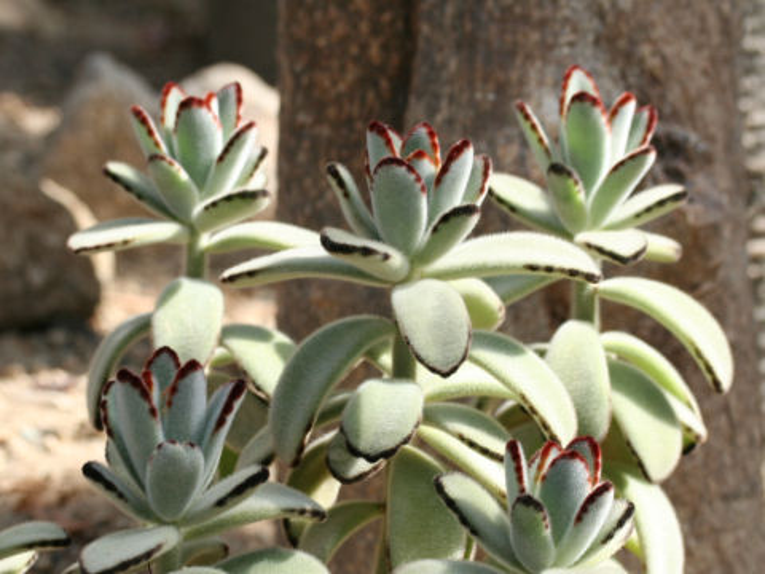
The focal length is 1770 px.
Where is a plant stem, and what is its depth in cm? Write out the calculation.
Position in the image: (404, 359)
Edges: (397, 332), (407, 378)
Apparent span = √((407 - 397)² + (378 - 332)²) = 47 px
Physical span ≈ 1.9 cm
Distance = focal length × physical span / apparent span = 1770 × 1.9 / 47 = 71.6 cm
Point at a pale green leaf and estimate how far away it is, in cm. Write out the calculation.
Position in the image: (319, 377)
Edges: (274, 444), (364, 316)
Apparent span = √((364 - 274)² + (444 - 316)²) = 156 px
Physical span ≈ 6.0 cm
Distance = focal length × physical span / apparent span = 1770 × 6.0 / 156 = 68.1 cm
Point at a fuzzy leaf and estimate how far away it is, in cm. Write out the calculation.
Position in the image: (515, 259)
Edges: (423, 271), (590, 259)
Apparent span = √((590 - 423)² + (271 - 259)²) = 167 px
Physical span ≈ 6.5 cm
Distance = focal length × physical span / apparent span = 1770 × 6.5 / 167 = 68.9 cm
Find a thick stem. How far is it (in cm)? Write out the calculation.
Position in the image: (585, 303)
Edges: (576, 281), (598, 329)
Apparent span = √((598 - 576)² + (329 - 281)²) = 53 px
Physical span ≈ 2.3 cm
Distance = focal length × physical span / apparent span = 1770 × 2.3 / 53 = 76.8 cm
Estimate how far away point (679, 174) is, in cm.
91.6
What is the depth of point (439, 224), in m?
0.669
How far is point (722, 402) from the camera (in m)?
0.940
